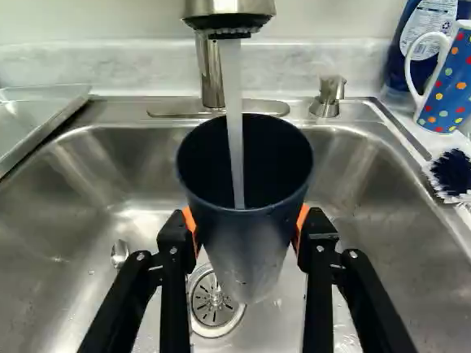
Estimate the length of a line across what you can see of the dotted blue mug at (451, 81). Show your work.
Real span ≈ 12.8 cm
Endpoints: (451, 37), (451, 132)
Span in the image = 132 − 37 = 95 px
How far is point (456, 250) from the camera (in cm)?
16.3
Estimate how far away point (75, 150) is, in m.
0.303
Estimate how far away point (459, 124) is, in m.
0.262
